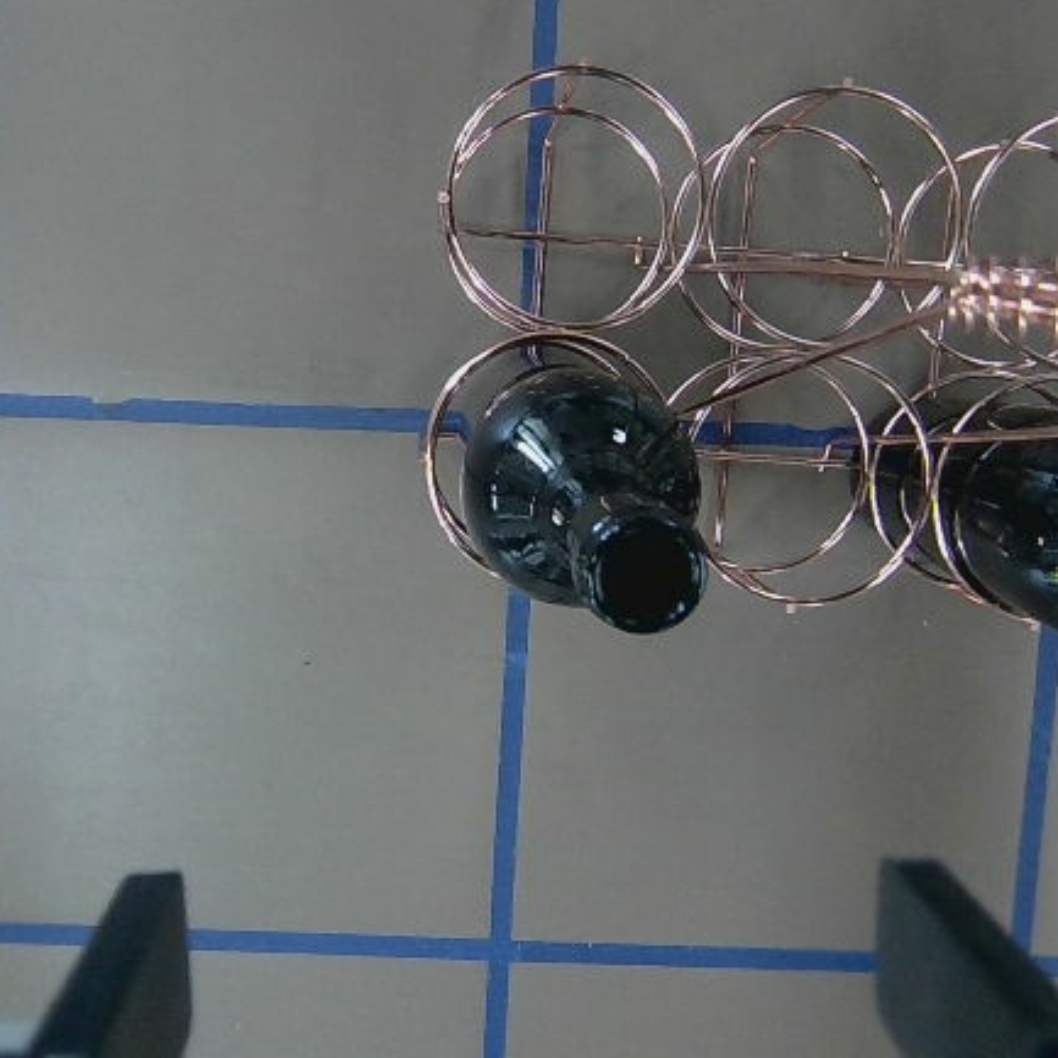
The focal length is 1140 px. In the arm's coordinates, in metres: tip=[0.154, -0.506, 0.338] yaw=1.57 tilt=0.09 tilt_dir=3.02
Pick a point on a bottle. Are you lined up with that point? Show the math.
Bottle: at (577, 465)
Spot straight below the gripper: (462, 584)
Offset right in the picture ≈ 0.030 m
Offset up in the picture ≈ 0.055 m
Picture right, in the arm's axes = (cos(yaw), sin(yaw)) = (cos(1.57), sin(1.57)) = (0.001, 1.000)
Picture up, in the arm's axes = (-sin(yaw), cos(yaw)) = (-1.000, 0.001)
Move = offset right * picture right + offset up * picture up = 0.030 * (0.001, 1.000) + 0.055 * (-1.000, 0.001) = (-0.055, 0.030) m
Goal = tip + move = (0.154, -0.506) + (-0.055, 0.030) = (0.099, -0.476) m
Distance to move = sqrt((-0.055)^2 + 0.030^2) = 0.063 m
Lined up (within 0.02 m)? 0.063 >= 0.02, so no
